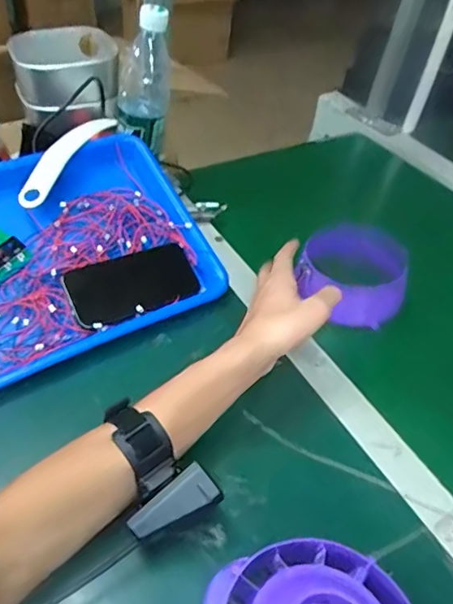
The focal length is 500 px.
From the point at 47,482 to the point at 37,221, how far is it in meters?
0.321

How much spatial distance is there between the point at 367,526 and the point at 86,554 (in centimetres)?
22.8

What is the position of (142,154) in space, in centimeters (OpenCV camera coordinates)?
(-10.6, -18.2, 62.4)

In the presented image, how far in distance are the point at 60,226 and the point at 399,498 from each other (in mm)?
440

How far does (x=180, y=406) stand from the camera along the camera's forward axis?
1.256ft

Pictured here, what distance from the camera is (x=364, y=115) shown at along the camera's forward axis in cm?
95.3

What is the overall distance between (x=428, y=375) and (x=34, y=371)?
0.922 meters

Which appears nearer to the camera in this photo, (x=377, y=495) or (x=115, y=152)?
(x=377, y=495)

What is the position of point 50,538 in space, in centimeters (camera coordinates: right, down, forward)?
(-11.9, 16.0, 31.8)

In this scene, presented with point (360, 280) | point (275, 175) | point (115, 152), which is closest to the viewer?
point (360, 280)

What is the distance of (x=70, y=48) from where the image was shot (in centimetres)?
73.9

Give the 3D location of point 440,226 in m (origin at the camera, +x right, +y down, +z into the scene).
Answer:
(0.417, -0.146, 1.044)

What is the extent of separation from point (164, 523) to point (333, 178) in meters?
0.800

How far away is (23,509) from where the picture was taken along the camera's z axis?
0.309 m

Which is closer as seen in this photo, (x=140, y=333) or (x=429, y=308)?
(x=140, y=333)

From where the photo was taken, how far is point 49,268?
1.742ft

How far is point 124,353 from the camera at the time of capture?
19.96 inches

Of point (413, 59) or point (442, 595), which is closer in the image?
point (442, 595)

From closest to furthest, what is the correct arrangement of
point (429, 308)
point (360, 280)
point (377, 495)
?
point (377, 495)
point (360, 280)
point (429, 308)

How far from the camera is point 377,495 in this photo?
43.4cm

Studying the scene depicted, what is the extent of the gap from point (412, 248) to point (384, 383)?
316mm

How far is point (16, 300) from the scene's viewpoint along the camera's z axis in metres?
0.500

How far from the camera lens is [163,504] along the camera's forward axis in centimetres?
35.0
